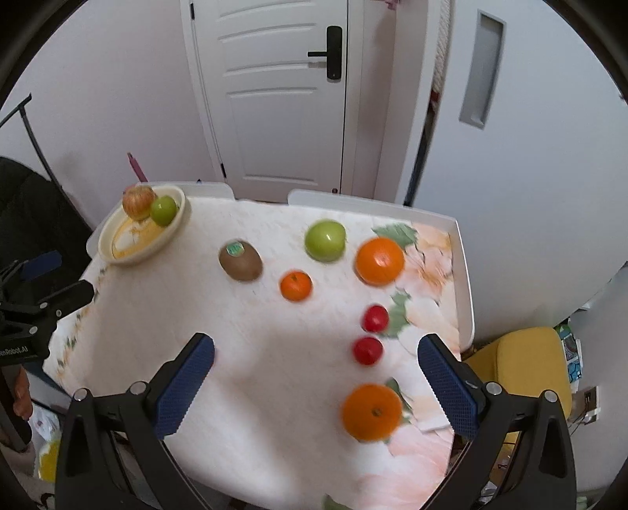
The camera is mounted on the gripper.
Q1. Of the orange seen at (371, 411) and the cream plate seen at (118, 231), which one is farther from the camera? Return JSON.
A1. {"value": "cream plate"}

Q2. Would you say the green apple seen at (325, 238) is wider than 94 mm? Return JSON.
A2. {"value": false}

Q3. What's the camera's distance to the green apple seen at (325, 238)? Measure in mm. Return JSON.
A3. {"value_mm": 293}

